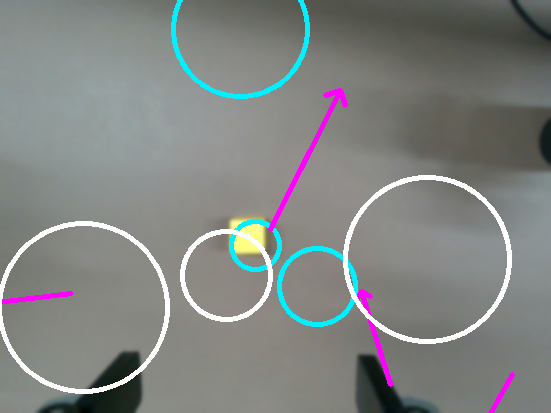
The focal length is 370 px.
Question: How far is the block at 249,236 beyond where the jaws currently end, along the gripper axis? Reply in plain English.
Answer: 0.375m along the approach axis.

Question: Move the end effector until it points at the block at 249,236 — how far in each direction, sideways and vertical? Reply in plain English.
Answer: Approximately 0.026m left and 0.007m up.

